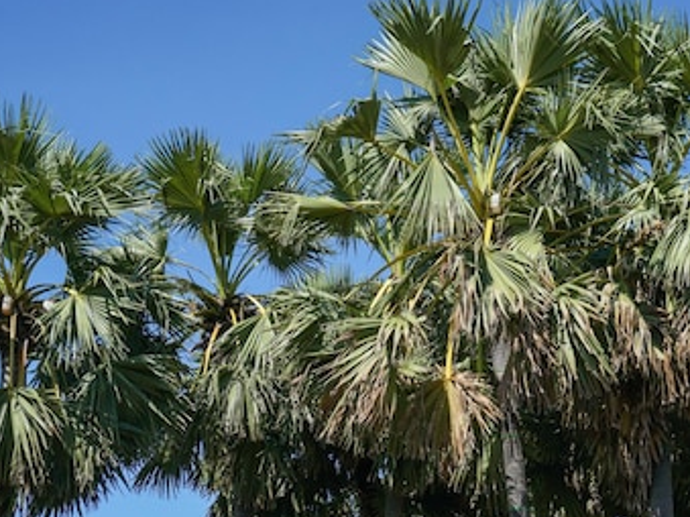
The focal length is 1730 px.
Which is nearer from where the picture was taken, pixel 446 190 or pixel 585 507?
pixel 446 190

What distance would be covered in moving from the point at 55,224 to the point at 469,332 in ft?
19.7

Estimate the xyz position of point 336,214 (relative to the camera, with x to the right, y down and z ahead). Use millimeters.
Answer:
(-90, -486, 19219)

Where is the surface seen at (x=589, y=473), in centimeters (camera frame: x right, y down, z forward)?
(324, 285, 2275)

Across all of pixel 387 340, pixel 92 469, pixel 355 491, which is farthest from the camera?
pixel 355 491

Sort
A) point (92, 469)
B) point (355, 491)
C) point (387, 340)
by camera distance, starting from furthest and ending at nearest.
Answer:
point (355, 491) → point (92, 469) → point (387, 340)

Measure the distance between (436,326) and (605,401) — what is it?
205 cm

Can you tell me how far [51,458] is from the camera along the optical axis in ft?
65.1

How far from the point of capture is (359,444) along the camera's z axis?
17777 millimetres

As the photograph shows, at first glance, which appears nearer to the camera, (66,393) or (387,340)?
(387,340)

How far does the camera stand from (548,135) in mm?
17741

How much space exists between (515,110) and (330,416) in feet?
12.6

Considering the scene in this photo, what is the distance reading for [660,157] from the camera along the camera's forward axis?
19.1m

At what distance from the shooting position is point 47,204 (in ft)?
66.5

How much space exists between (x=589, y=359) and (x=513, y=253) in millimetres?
1460

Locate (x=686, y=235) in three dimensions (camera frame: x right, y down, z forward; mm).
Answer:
(3528, -243, 17658)

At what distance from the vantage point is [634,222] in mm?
18389

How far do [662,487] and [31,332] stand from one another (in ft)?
24.9

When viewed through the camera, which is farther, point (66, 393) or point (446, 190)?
point (66, 393)

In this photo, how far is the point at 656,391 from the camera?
18472mm

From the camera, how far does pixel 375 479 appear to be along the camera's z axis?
24.2 metres

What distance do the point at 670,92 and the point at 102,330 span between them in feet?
22.8

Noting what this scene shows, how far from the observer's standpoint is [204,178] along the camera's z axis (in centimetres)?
2260
